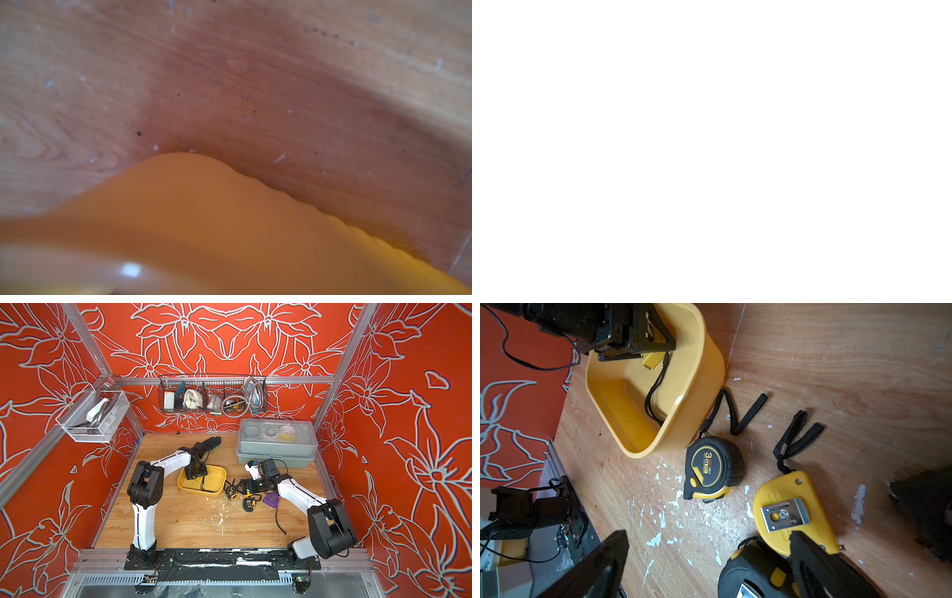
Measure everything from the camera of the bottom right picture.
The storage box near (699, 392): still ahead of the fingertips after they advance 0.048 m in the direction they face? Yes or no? Yes
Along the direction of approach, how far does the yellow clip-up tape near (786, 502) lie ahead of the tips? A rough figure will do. Approx. 0.04 m.
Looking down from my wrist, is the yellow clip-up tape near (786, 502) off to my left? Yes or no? No
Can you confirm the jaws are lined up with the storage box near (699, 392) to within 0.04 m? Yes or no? No
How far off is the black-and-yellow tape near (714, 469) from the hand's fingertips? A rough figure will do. It measures 0.07 m.
